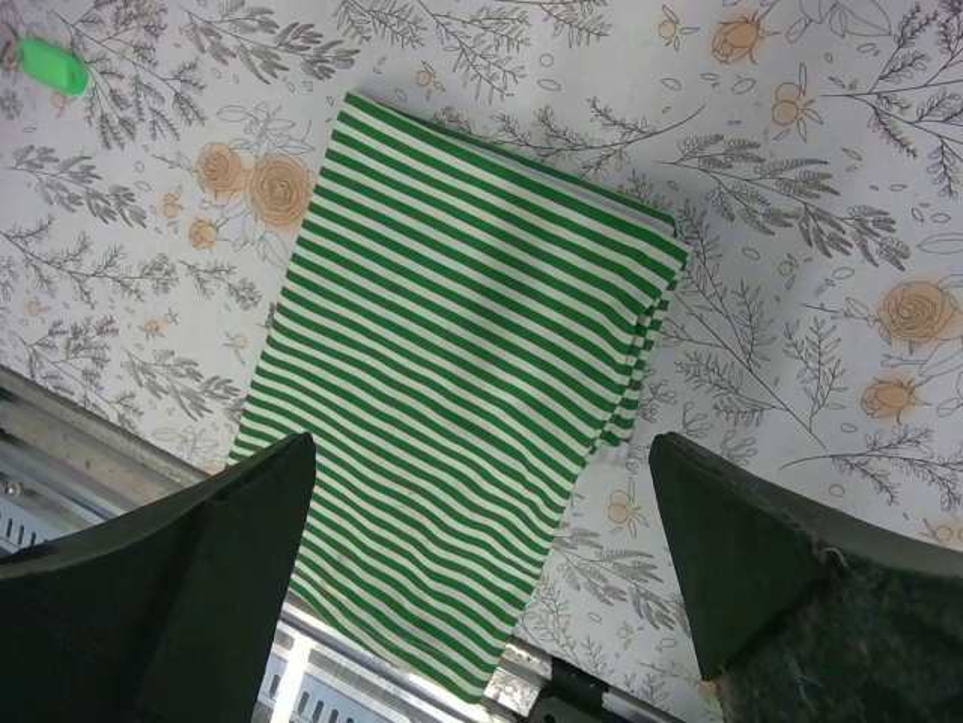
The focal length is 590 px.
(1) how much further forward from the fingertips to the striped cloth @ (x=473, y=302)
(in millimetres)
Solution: 135 millimetres
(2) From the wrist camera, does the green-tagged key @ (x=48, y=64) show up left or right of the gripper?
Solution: left
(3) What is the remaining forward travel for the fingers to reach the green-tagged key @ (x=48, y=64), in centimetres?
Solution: 27.5 centimetres
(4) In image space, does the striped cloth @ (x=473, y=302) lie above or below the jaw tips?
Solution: above
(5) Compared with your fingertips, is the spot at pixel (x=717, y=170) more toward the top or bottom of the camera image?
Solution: top
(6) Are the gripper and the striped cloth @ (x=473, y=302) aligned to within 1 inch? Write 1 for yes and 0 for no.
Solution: 0
